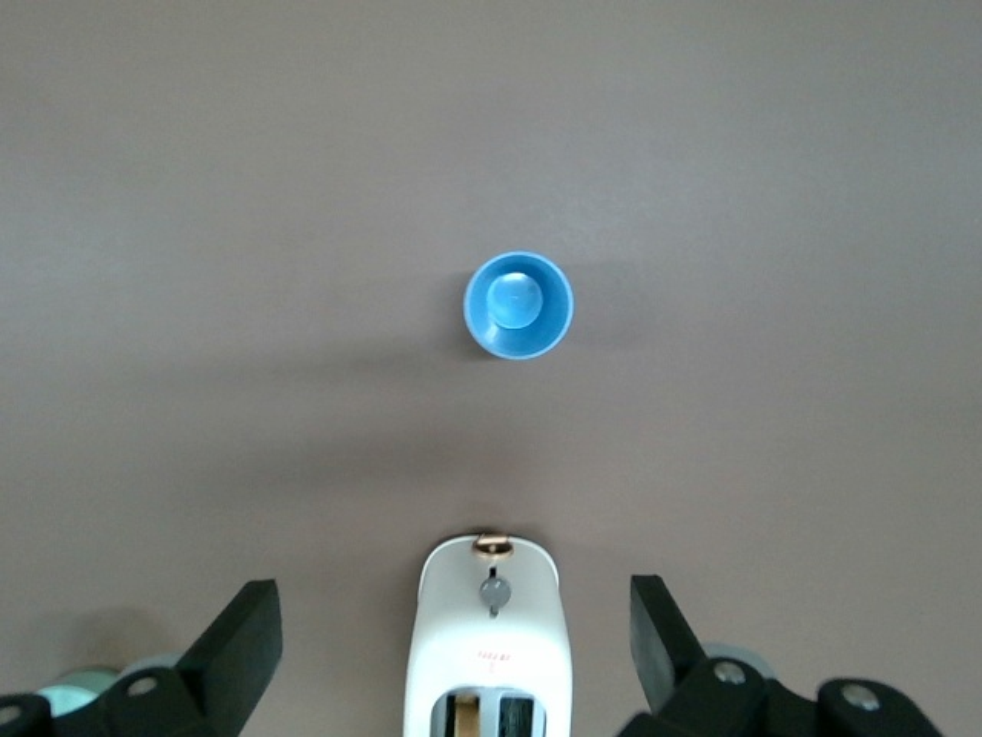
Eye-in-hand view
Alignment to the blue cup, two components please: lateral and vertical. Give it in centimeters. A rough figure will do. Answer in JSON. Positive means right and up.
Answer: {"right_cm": 4, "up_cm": 8}
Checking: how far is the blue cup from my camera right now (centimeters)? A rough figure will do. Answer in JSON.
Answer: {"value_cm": 55}
